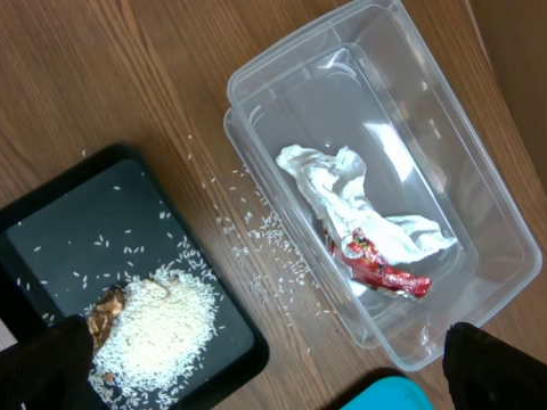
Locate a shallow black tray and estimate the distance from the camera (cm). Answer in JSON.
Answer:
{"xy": [74, 222], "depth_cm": 37.5}

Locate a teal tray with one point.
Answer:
(389,395)

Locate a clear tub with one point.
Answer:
[384, 103]

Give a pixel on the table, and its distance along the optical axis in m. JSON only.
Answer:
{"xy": [41, 92], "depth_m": 0.374}

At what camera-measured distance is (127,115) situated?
39.0cm

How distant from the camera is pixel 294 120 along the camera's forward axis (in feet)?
1.39

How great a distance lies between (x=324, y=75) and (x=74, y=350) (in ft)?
1.33

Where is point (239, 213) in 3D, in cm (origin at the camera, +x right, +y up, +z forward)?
(-3.7, -1.0, 41.3)

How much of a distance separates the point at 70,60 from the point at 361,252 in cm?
36.5

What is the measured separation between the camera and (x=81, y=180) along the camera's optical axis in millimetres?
374

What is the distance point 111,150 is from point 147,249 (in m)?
0.11

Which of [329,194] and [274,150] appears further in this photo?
[274,150]

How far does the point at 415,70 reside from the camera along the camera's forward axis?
36.0 centimetres

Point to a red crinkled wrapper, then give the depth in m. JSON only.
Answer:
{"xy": [384, 268], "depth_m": 0.409}

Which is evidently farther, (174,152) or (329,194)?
(174,152)

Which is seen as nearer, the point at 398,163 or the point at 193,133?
the point at 193,133

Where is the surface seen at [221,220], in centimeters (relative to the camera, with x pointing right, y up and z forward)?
(-5.7, -1.7, 40.9)

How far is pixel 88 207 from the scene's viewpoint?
1.240ft

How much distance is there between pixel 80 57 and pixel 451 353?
42.4cm

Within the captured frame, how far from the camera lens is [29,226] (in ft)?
1.20

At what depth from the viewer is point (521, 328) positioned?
1.596ft

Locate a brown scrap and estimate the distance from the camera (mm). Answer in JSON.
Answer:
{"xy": [107, 306], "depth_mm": 367}

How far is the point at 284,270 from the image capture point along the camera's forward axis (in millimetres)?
422
